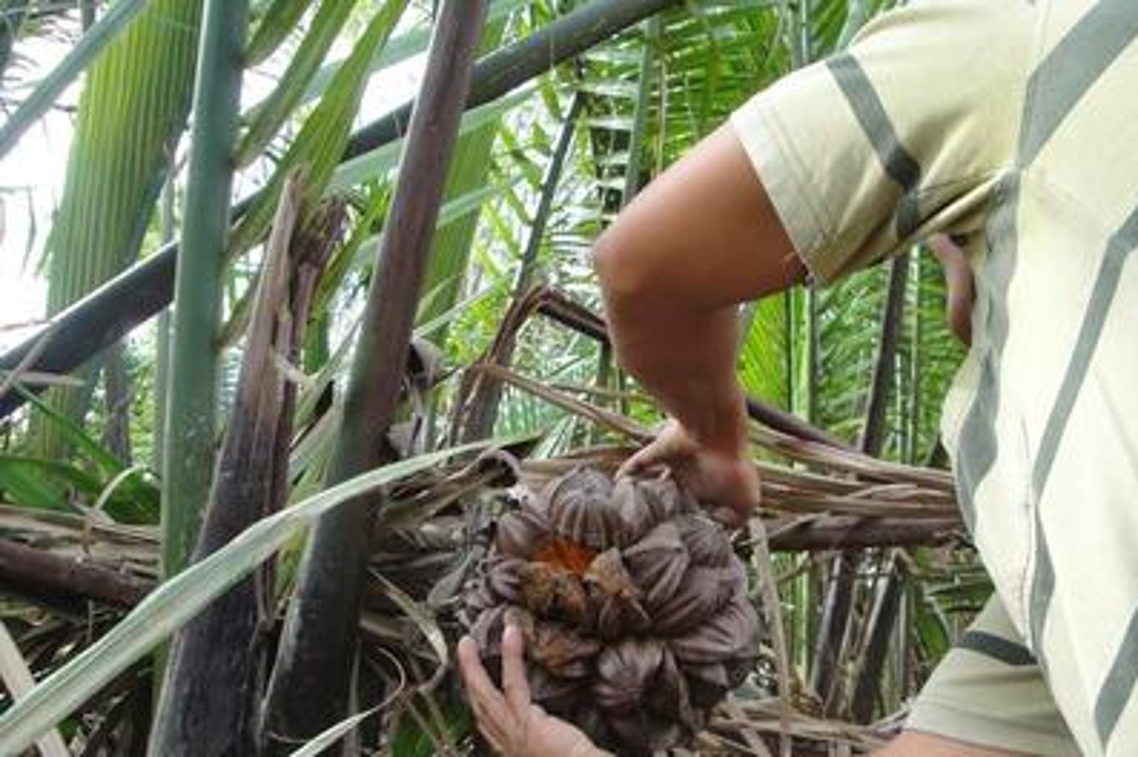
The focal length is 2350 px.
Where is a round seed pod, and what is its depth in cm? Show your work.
Position in the image: (617, 609)
Opposite edges: (505, 514), (720, 698)
Span in the image = sqrt((720 - 505)^2 + (698 - 514)^2) = 283 px
Physical span ≈ 25.0 cm
Distance = focal length * physical span / span in the image = 2350 * 25.0 / 283 = 207.6 cm
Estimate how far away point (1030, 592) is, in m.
1.804
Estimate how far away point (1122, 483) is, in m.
1.701
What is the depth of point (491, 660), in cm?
212.0
